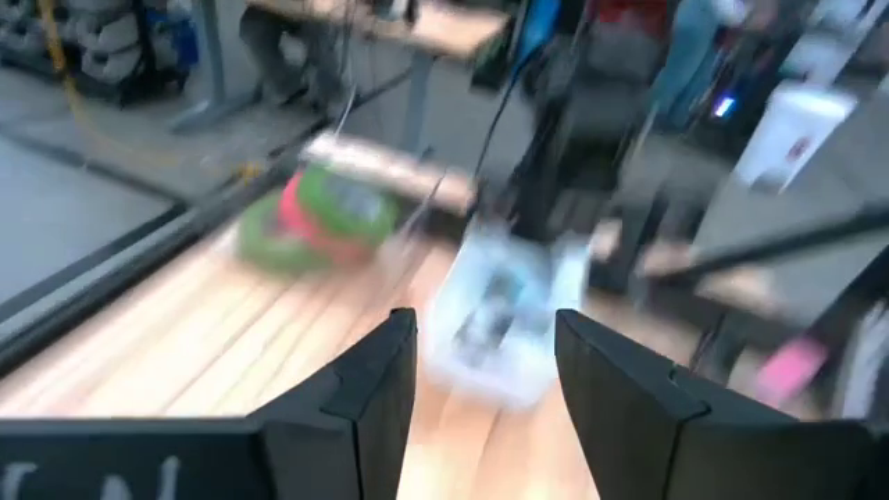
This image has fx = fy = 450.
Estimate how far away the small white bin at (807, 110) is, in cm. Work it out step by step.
Actual span ≈ 42.9 cm
Edge pixels: (765, 111), (813, 152)
Span in the image = sqrt((813 - 765)^2 + (152 - 111)^2) = 63 px
Depth = focal length * actual span / span in the image = 450 * 42.9 / 63 = 306.4 cm
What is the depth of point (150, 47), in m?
2.55
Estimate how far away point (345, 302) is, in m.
0.50
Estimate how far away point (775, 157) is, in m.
3.09
